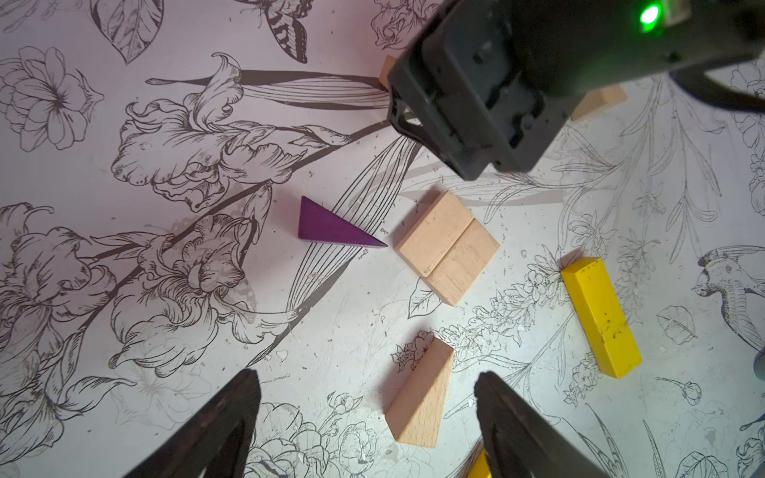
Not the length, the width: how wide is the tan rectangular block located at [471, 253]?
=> 2.9 centimeters
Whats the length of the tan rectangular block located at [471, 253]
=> 6.1 centimeters
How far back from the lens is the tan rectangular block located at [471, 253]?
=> 20.5 centimeters
